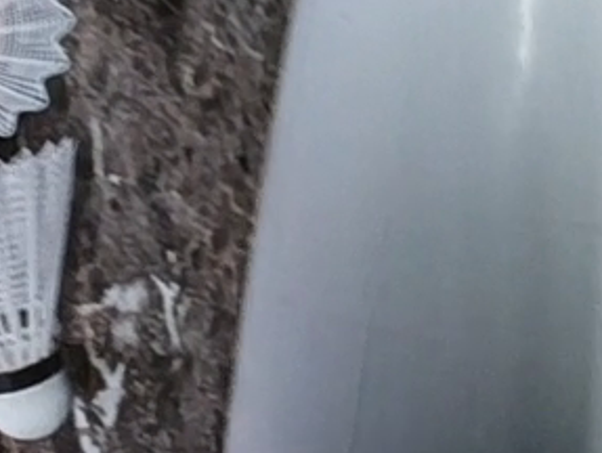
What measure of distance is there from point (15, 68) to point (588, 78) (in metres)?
0.160

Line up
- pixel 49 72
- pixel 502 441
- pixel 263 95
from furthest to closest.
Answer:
pixel 49 72 > pixel 263 95 > pixel 502 441

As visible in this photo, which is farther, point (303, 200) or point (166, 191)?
point (166, 191)

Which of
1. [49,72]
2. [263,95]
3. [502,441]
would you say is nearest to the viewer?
[502,441]

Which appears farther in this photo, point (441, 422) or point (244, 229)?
point (244, 229)

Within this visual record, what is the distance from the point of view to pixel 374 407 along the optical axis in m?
0.077

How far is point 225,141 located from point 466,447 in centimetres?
10.9

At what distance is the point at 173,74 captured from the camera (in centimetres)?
17.7

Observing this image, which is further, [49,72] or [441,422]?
[49,72]

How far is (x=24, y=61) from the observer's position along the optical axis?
18.4 centimetres

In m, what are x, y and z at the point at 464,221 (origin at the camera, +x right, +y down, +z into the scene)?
(0.017, 0.000, 0.072)

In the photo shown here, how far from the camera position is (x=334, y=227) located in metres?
0.080

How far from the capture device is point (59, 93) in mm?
201

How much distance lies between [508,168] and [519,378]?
0.022m

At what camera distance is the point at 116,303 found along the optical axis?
18.8 cm

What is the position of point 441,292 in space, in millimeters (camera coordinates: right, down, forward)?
(14, 7, 74)

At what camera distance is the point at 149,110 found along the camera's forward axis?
181 mm

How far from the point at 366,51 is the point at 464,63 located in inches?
0.46

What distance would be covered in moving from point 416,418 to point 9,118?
14.7 cm

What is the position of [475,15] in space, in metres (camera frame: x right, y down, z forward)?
(0.018, -0.022, 0.070)

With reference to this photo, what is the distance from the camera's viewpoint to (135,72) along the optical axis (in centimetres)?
18.4

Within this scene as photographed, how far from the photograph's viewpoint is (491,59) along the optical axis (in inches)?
2.75

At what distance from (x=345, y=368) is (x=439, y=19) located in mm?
39
